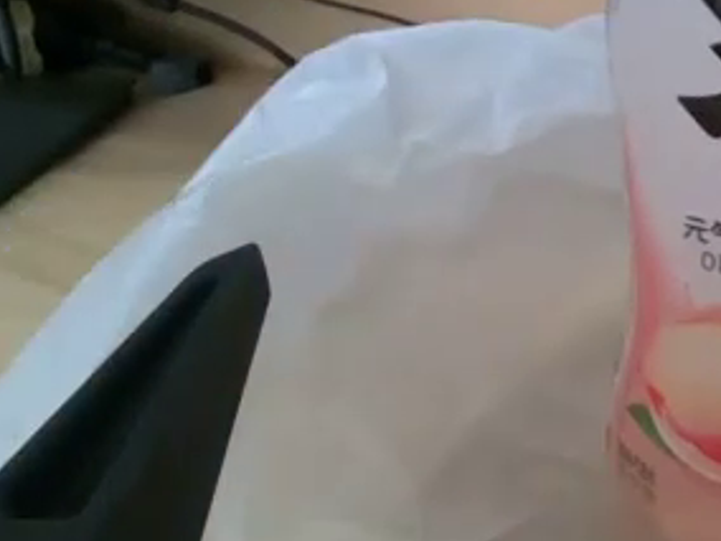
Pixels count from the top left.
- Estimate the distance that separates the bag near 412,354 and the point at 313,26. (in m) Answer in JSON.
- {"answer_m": 0.425}
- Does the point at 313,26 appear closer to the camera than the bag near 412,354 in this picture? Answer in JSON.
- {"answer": false}
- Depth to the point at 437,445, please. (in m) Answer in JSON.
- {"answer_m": 0.251}
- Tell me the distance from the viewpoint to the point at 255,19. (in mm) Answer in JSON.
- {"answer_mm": 640}
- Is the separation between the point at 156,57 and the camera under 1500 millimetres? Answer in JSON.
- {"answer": true}
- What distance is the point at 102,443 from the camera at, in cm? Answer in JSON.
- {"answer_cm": 9.3}
